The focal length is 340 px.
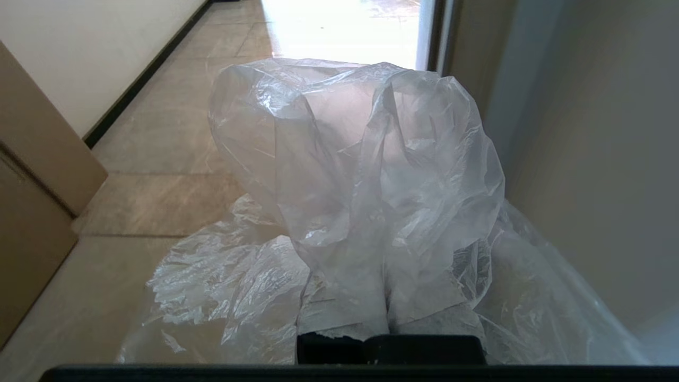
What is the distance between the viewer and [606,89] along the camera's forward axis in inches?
14.65

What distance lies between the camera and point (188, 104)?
1420mm

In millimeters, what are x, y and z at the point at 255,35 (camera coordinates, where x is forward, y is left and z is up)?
(1843, 457, 848)

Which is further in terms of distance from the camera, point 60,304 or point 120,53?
point 120,53

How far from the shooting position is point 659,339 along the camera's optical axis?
311mm

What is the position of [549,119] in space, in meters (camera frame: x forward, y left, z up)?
(0.487, -0.298, 0.105)

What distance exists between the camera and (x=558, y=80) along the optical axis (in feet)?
1.521

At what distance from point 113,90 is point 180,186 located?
637 millimetres

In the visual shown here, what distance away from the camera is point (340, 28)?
1833mm

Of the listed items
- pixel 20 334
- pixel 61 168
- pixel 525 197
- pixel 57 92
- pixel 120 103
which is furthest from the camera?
pixel 120 103

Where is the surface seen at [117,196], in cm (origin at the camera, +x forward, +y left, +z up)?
(108.4, 70.7, -1.1)

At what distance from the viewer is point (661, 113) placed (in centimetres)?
30.2

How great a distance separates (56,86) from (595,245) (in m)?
1.496

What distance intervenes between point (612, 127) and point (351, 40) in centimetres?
154.7

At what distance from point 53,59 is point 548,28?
4.616ft

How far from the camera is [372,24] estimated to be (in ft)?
6.027

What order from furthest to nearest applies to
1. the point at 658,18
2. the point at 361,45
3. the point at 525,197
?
the point at 361,45
the point at 525,197
the point at 658,18

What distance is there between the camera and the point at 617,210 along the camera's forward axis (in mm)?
358

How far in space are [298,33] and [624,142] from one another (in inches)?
69.19

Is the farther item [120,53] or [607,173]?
[120,53]

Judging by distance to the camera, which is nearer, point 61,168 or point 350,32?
point 61,168

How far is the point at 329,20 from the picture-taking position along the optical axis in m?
1.911

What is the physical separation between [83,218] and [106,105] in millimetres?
544
